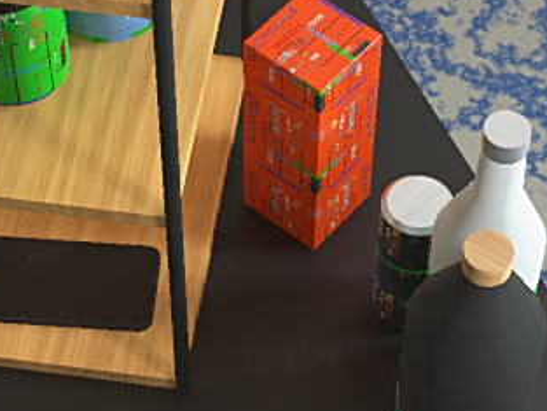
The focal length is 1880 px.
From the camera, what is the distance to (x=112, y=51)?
4.318ft

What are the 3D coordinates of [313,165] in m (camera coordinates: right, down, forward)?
(0.030, -0.030, 1.398)

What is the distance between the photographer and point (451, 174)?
5.020ft

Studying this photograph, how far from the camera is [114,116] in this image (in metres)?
1.282

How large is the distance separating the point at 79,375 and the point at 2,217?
153mm

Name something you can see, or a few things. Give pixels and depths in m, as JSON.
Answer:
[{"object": "bottle", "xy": [465, 364], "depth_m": 1.141}, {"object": "phone", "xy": [55, 282], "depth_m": 1.440}, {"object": "box", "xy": [310, 116], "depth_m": 1.356}, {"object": "can", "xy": [404, 243], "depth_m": 1.347}]

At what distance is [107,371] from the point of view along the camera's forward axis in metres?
1.405

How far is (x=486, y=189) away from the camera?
120.5cm

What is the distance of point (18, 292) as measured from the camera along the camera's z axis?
1.435 meters

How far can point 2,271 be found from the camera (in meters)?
1.446

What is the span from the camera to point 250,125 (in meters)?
1.423

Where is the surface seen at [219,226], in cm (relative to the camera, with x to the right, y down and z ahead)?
(-4.3, 1.7, 149.8)
